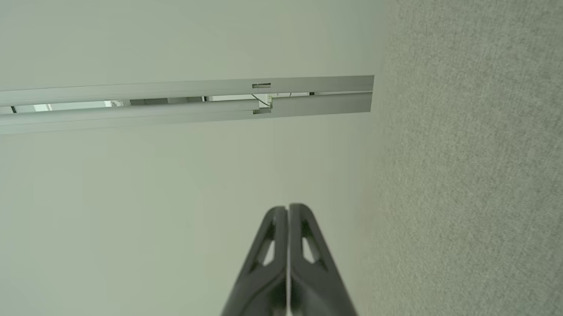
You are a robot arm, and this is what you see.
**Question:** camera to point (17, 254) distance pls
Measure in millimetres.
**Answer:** I'd estimate 854 millimetres.

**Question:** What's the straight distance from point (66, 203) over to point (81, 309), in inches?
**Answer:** Approximately 13.9 inches.

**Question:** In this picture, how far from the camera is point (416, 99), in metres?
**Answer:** Approximately 0.317 metres.

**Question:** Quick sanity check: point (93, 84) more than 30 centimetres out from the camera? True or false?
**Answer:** True.

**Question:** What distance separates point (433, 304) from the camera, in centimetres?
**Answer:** 28.3 centimetres.

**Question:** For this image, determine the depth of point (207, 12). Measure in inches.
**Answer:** I'd say 26.1 inches.

